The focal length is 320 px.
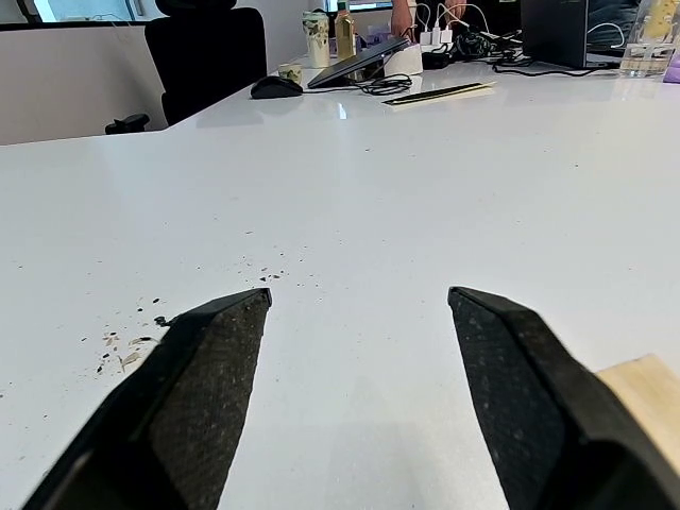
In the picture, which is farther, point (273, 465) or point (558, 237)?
point (558, 237)

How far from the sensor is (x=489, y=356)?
0.07 metres

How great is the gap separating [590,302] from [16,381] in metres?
0.28

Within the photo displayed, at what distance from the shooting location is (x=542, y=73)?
0.69 m

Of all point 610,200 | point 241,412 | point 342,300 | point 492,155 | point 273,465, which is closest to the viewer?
point 241,412

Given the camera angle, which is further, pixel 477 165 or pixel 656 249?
pixel 477 165

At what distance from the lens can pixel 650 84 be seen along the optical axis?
548 mm

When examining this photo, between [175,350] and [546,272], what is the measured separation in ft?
0.65

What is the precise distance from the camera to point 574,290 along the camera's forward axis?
17.6 centimetres

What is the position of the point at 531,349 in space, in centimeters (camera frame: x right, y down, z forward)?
(3.5, 1.4, 6.1)

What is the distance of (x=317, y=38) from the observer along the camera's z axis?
98.4 cm

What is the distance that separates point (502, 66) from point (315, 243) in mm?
900

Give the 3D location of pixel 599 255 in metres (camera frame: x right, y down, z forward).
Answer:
(0.156, -0.012, 0.200)

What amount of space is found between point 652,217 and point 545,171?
103 millimetres

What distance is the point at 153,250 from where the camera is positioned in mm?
238

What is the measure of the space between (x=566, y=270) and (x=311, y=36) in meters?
1.10

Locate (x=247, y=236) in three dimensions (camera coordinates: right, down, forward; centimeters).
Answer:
(-7.8, -2.9, 24.8)

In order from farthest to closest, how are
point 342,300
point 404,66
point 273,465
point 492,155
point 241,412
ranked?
point 404,66 → point 492,155 → point 342,300 → point 273,465 → point 241,412

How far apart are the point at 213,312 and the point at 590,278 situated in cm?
20.2

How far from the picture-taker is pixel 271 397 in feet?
0.44

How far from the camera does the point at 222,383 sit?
0.07 meters

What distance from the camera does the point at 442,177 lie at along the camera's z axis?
12.47 inches

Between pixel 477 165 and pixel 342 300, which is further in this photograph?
pixel 477 165
